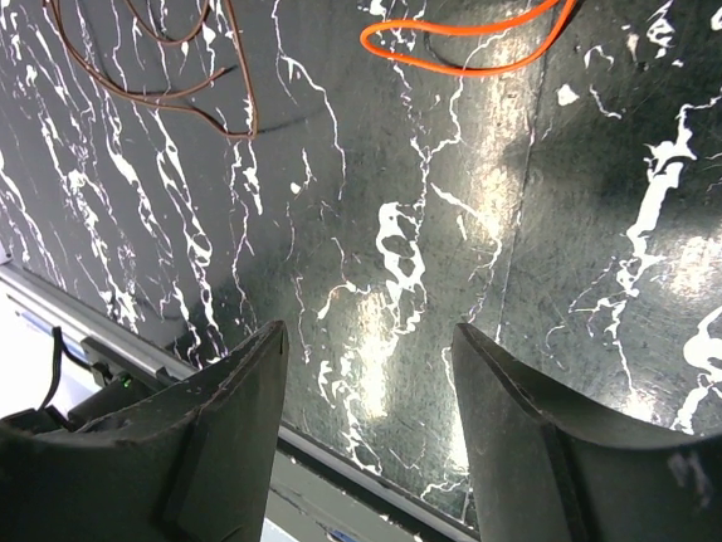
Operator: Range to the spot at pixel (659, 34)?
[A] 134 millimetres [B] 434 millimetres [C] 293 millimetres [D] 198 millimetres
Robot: A
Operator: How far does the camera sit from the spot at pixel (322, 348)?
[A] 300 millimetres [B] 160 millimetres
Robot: A
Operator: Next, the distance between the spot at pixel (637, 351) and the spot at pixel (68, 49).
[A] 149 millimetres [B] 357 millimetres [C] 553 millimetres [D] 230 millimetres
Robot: B
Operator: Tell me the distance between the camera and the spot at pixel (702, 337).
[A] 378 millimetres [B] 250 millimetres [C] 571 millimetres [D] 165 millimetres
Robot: D
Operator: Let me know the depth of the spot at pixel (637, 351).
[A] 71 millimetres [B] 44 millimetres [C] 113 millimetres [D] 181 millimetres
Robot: D
